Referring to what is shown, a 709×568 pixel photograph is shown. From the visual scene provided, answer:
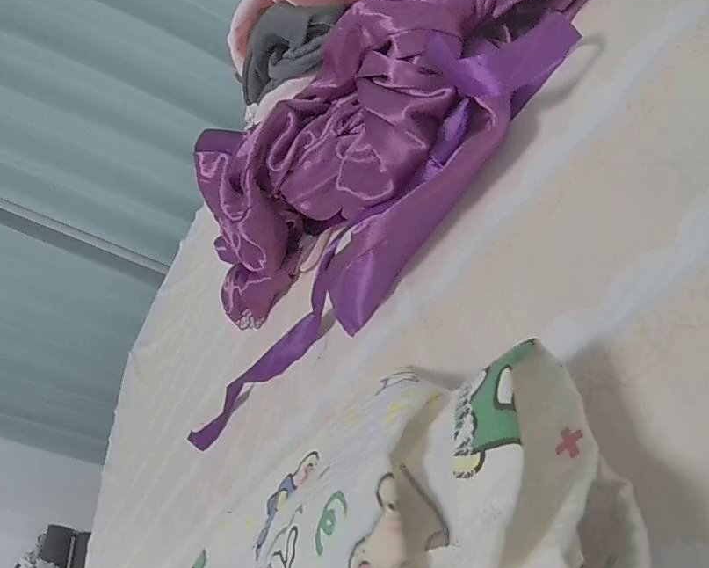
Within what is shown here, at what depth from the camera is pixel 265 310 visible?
0.394 metres

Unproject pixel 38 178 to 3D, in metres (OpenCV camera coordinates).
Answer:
(-1.143, -0.429, 1.493)

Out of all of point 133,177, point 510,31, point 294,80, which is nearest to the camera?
point 510,31

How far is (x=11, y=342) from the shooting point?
73.69 inches

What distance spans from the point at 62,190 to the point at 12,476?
5.784ft

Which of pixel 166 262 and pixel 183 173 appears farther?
pixel 166 262

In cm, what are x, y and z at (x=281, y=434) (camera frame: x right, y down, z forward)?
(-4.7, 9.5, 27.7)

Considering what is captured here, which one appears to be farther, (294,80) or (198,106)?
(198,106)

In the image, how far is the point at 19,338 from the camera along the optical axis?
186.2cm

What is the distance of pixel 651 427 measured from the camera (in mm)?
101

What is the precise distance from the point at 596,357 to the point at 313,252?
0.824 ft

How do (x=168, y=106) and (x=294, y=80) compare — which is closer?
(x=294, y=80)

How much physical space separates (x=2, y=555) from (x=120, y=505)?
7.756 feet

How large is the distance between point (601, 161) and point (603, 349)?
7.5 cm

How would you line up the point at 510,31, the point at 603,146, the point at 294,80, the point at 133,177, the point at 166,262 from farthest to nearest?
the point at 166,262
the point at 133,177
the point at 294,80
the point at 510,31
the point at 603,146

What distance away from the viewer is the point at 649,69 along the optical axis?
154 mm

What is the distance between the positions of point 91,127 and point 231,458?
1527mm

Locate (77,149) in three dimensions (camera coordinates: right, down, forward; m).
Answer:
(-0.960, -0.501, 1.473)

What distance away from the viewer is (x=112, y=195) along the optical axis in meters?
1.596

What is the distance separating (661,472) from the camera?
0.093 m

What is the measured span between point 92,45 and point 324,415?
5.156ft

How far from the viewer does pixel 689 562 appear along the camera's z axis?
76 mm

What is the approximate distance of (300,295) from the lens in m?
0.349
